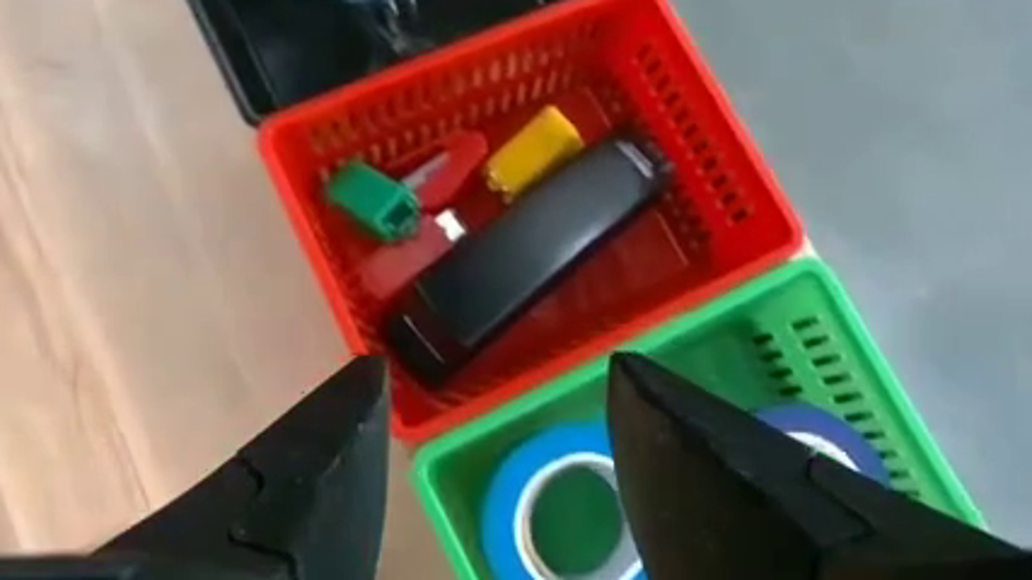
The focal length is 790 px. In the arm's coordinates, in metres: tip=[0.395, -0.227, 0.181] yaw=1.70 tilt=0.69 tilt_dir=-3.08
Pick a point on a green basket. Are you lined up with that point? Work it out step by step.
Green basket: at (856, 416)
Where the gripper would land if lowered straight down: (444, 451)
Error right in the image ≈ 0.141 m
Error up in the image ≈ 0.014 m
Image right, in the arm's axes = (cos(yaw), sin(yaw)) = (cos(1.70), sin(1.70)) = (-0.129, 0.992)
Image up, in the arm's axes = (-sin(yaw), cos(yaw)) = (-0.992, -0.129)
Move = error right · image right + error up · image up = 0.141 · (-0.129, 0.992) + 0.014 · (-0.992, -0.129) = (-0.032, 0.138) m
New position = tip + move = (0.395, -0.227) + (-0.032, 0.138) = (0.363, -0.089) m
Length of the move = √((-0.032)² + 0.138²) = 0.142 m
Lined up (within 0.02 m)? 0.142 ≥ 0.02, so no
